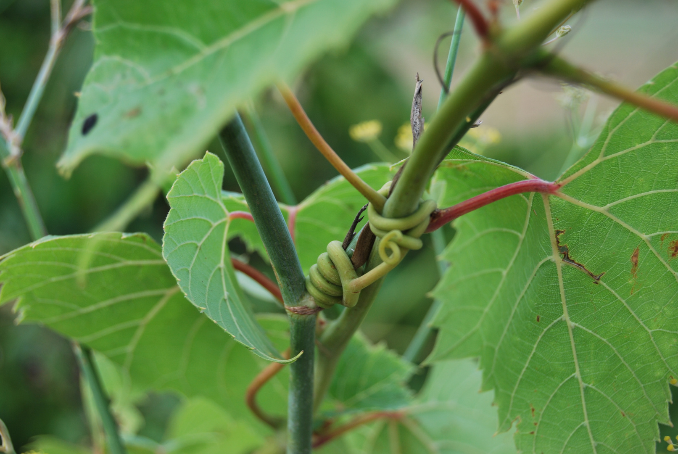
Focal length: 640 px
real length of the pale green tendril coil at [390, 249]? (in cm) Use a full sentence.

Taking its longest dimension, the pale green tendril coil at [390, 249] measures about 3.2cm.

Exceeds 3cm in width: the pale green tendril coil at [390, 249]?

no

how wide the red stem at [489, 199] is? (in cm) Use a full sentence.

The real width of the red stem at [489, 199] is roughly 0.3cm.

